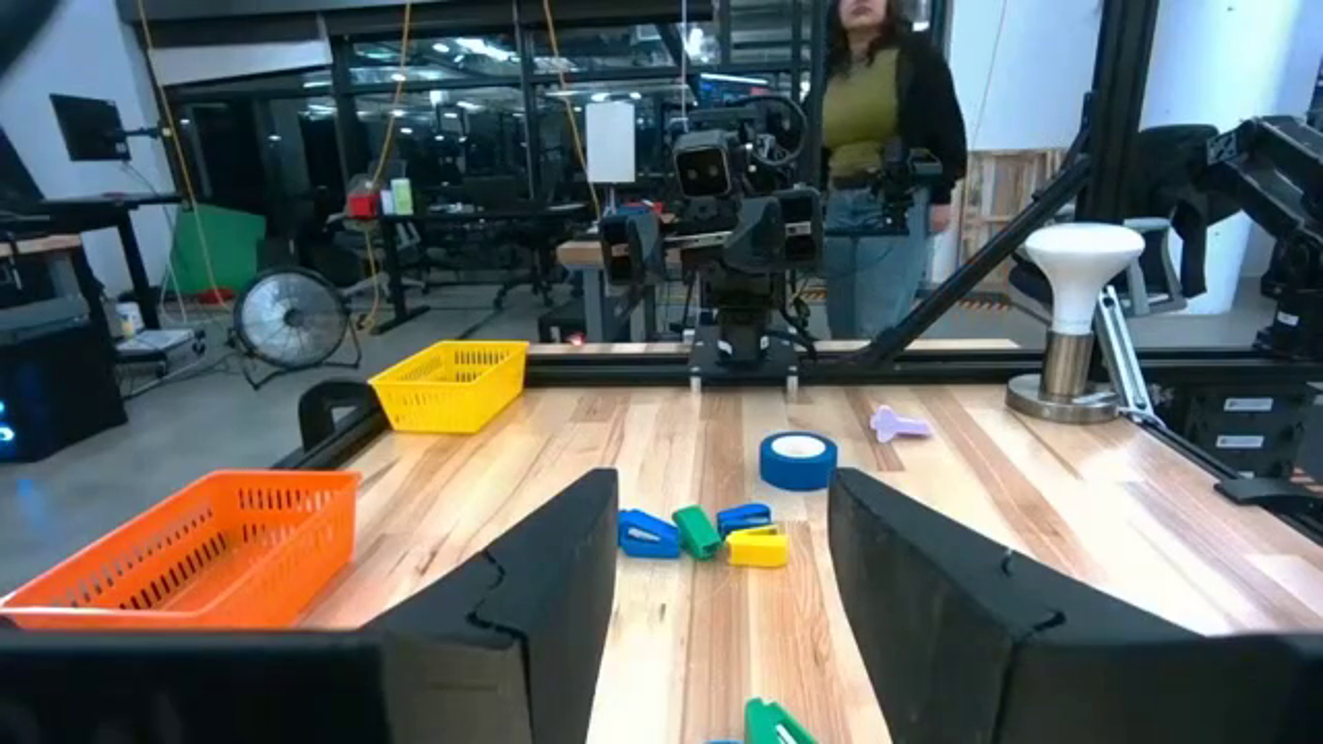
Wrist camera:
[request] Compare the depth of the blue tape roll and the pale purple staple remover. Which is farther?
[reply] The pale purple staple remover.
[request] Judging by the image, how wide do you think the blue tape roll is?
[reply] About 5.8 cm.
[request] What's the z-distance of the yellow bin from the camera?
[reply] About 64.0 cm.
